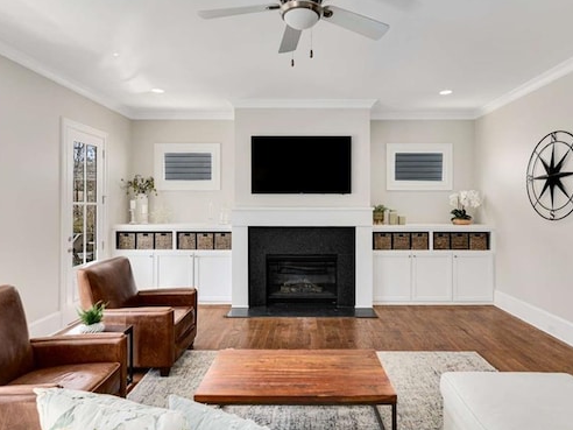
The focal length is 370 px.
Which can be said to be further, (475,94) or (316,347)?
(475,94)

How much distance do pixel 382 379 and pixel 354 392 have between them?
0.75 ft

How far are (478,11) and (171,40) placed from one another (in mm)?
2382

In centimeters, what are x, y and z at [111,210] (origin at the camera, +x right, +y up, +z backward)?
(-239, 7, -528)

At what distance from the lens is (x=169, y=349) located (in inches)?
120

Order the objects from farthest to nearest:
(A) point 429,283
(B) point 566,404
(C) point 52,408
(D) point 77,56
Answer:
(A) point 429,283 > (D) point 77,56 > (B) point 566,404 > (C) point 52,408

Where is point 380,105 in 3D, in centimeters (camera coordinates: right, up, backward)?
(133, 154, -516)

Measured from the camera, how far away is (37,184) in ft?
12.5

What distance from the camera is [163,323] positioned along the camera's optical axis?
3.05 m

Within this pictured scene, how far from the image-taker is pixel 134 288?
12.1ft

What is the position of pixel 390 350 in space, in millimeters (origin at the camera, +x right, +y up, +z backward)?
(1006, -1293, -3576)

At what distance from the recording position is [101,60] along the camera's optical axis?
11.9ft

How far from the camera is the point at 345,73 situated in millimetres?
3855

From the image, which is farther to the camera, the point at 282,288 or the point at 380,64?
the point at 282,288

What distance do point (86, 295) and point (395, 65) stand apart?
135 inches

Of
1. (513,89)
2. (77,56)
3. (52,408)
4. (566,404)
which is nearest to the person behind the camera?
(52,408)

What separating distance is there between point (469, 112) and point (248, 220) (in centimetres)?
366

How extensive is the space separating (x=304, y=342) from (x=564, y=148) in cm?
325

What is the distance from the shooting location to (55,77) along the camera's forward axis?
4015 millimetres

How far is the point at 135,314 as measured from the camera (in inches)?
121

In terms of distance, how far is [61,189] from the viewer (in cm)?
418

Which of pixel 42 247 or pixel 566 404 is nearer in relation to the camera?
pixel 566 404

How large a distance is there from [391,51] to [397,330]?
9.49ft
